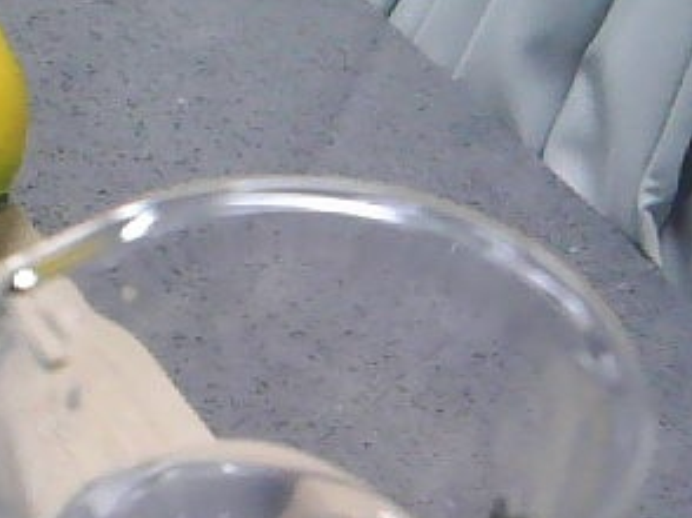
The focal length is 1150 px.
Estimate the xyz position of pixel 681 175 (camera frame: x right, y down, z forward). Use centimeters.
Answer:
(15.7, -3.9, 55.2)

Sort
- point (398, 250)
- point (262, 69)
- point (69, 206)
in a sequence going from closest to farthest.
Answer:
point (398, 250)
point (69, 206)
point (262, 69)

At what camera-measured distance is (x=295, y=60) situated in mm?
545

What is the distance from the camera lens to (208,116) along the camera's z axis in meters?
0.471

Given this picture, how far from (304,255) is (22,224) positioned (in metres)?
0.247

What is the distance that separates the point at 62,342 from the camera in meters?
0.110

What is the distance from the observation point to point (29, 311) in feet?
0.351

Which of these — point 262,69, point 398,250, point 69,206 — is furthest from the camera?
point 262,69

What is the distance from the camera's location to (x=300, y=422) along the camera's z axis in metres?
0.116

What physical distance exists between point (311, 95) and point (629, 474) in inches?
16.92

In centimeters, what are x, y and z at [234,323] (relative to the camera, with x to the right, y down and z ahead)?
(-1.1, 0.6, 11.3)

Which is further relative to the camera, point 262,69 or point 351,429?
point 262,69

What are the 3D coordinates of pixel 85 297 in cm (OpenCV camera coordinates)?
(-2.5, 0.4, 11.0)

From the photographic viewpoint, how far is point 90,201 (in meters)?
0.390

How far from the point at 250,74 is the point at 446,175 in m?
0.100

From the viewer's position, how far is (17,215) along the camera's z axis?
33.7 cm

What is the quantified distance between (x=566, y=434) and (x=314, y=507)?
2.8cm

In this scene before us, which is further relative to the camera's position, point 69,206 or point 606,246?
point 606,246

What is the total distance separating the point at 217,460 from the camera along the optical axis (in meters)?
0.117

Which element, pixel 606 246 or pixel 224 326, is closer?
pixel 224 326

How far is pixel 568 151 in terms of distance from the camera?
592 millimetres

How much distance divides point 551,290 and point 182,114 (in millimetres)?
371
